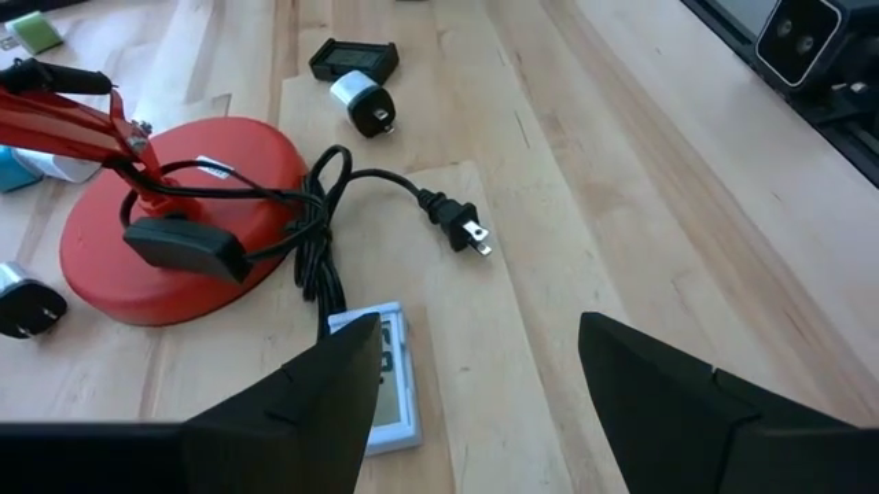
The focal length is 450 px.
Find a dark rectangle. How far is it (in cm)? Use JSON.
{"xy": [355, 59], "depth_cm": 33.5}
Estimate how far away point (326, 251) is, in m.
0.226
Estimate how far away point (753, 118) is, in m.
0.257
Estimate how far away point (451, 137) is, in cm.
28.8
